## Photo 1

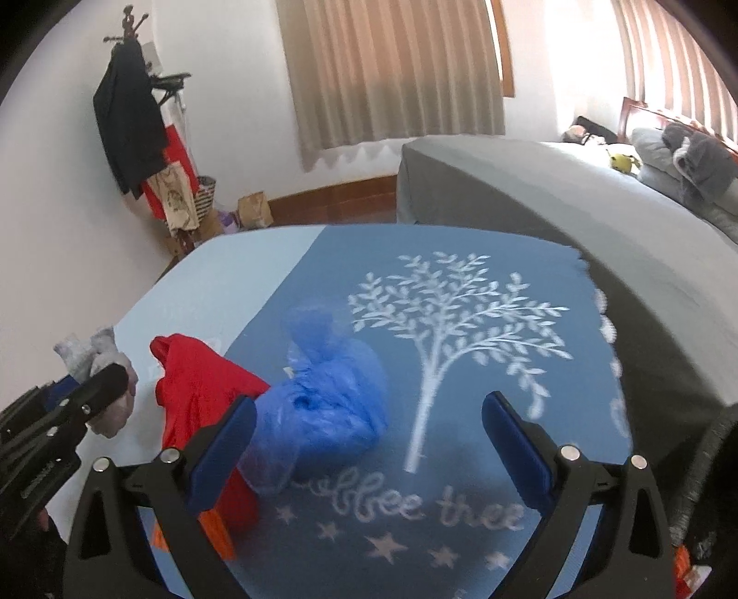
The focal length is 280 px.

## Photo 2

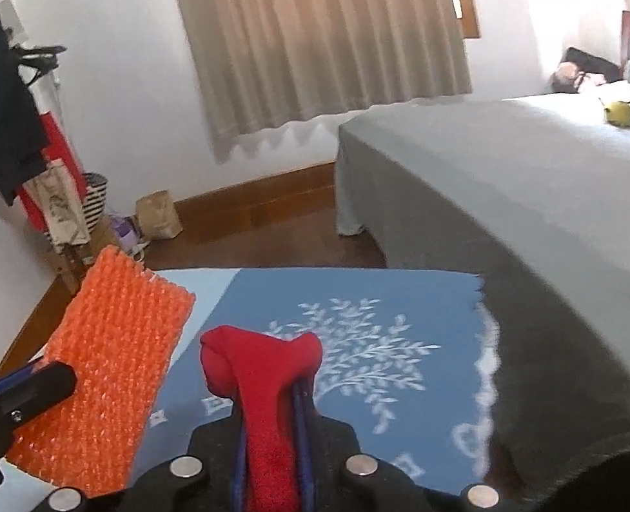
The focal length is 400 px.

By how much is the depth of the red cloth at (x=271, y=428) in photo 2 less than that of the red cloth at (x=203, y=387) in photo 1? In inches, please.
2.0 inches
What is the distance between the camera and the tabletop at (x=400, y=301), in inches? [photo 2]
17.4 inches
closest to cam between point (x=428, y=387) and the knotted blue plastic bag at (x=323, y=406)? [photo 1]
the knotted blue plastic bag at (x=323, y=406)
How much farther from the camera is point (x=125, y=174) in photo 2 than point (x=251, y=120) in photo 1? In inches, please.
23.4 inches
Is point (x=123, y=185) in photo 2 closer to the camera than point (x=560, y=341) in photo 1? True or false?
false
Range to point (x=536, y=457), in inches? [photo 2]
22.4 inches
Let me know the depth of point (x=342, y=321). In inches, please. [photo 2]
16.9 inches
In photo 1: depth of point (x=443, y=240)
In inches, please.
12.0 inches
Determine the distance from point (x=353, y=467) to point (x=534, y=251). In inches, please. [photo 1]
11.1 inches
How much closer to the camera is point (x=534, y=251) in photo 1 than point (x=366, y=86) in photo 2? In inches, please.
69.1 inches
